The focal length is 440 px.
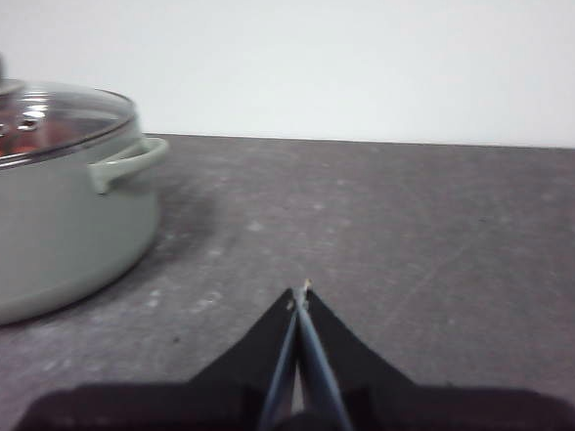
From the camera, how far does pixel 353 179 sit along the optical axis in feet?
1.997

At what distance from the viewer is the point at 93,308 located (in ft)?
1.226

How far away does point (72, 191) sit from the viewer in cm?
32.9

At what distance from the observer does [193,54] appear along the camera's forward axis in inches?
30.13

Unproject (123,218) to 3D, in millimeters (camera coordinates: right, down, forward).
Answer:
(-136, 2, 371)

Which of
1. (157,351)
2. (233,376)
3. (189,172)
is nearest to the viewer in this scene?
(233,376)

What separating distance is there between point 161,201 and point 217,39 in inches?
13.11

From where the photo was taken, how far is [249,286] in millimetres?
392

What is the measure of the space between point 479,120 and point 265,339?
709 mm

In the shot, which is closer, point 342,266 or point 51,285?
point 51,285

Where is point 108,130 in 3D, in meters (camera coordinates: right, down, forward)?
(-0.145, -0.069, 0.361)

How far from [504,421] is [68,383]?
1.034 ft

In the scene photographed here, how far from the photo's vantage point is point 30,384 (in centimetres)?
30.2

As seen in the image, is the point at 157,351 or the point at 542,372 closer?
the point at 542,372

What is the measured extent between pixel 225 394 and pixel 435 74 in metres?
0.721

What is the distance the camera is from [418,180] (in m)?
0.596

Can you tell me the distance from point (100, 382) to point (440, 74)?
2.063 ft

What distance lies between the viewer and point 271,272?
41.2 cm

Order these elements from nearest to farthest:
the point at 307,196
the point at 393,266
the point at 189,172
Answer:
the point at 393,266, the point at 307,196, the point at 189,172

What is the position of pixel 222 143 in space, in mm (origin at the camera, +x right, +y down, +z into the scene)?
(-114, -127, 778)

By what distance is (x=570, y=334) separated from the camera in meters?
0.319

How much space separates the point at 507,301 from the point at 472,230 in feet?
0.400

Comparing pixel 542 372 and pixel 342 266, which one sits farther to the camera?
pixel 342 266
